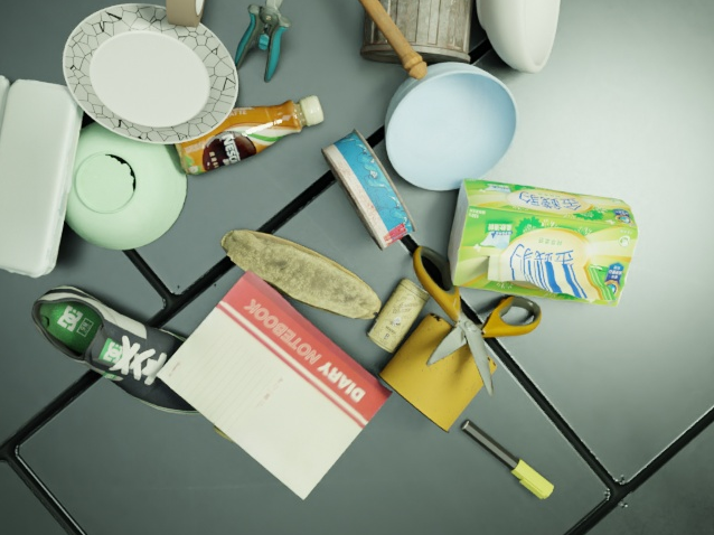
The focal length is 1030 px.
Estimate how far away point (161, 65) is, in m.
1.12
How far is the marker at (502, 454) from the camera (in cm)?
117.6
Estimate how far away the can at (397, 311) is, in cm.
116.4
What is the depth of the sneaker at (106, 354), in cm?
112.7
